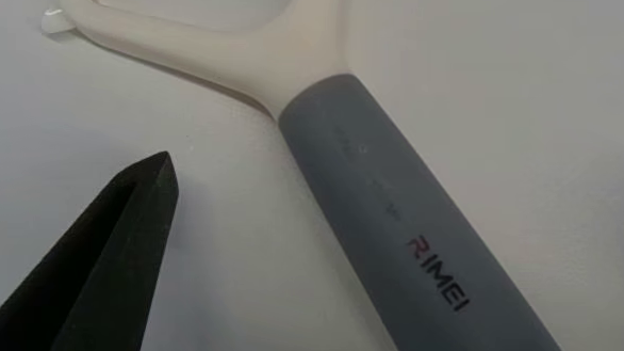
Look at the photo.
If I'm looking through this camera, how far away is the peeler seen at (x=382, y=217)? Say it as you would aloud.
twelve centimetres
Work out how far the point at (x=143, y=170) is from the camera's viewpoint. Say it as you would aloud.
twelve centimetres
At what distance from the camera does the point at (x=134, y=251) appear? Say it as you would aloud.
ten centimetres
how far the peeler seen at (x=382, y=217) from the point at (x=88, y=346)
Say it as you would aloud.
five centimetres
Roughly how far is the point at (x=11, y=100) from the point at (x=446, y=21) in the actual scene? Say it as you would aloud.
nine centimetres
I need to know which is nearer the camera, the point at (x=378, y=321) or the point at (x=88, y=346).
the point at (x=88, y=346)
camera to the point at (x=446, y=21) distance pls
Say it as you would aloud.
fifteen centimetres
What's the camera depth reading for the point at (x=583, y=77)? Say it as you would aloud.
fourteen centimetres
